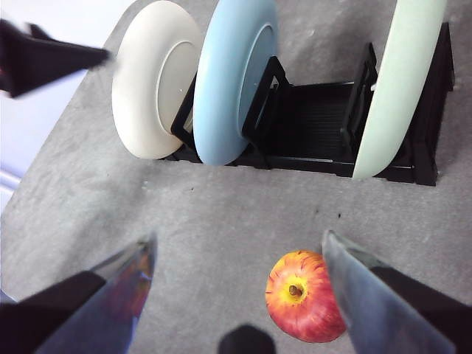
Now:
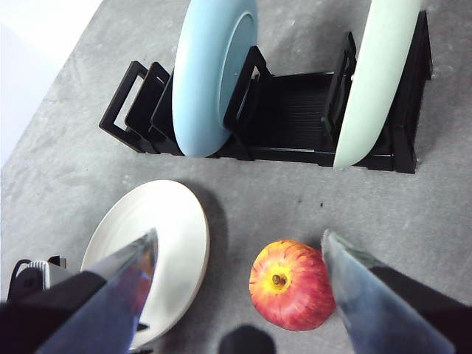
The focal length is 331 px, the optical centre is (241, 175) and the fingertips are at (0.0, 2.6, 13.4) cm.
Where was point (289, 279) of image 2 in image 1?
[306, 290]
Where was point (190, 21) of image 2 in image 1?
[213, 32]
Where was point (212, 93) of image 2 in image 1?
[231, 102]
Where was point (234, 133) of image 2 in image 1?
[252, 142]
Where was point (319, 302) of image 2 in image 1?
[336, 315]
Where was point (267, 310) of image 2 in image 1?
[283, 321]
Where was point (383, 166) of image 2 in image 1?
[403, 178]
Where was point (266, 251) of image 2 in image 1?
[283, 261]
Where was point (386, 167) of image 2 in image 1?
[406, 178]
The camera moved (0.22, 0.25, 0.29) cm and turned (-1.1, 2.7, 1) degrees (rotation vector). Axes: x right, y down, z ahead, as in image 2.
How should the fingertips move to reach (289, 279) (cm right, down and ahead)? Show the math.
Same point in image 1: (306, 290)
Lens distortion: small
Without the rotation = (306, 290) rotated by (1.1, -2.7, -1) degrees = (291, 281)
Shift in x = 291 - 289 = 2 px, too small to triangulate
Estimated depth ~ 25.8 cm
Right of the camera = (x - centre x) * depth / focal length = (289 - 241) * 25.8 / 331 = 3.7 cm
Down from the camera = (y - centre y) * depth / focal length = (279 - 175) * 25.8 / 331 = 8.1 cm
Offset = (right, down, depth) - fingertips = (3.7, 8.1, 25.8) - (0.0, 2.6, 13.4) = (3.7, 5.5, 12.4) cm
Between the fingers? no
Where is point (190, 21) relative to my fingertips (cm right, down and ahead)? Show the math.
Same point in image 1: (213, 32)
Lens distortion: small
Without the rotation = (213, 32) rotated by (1.1, -2.7, -1) degrees = (194, 24)
Shift in x = 194 - 190 = 4 px, too small to triangulate
Estimated depth ~ 25.9 cm
Right of the camera = (x - centre x) * depth / focal length = (190 - 241) * 25.9 / 331 = -4.0 cm
Down from the camera = (y - centre y) * depth / focal length = (21 - 175) * 25.9 / 331 = -12.1 cm
Offset = (right, down, depth) - fingertips = (-4.0, -12.1, 25.9) - (0.0, 2.6, 13.4) = (-4.0, -14.7, 12.5) cm
Between the fingers? no
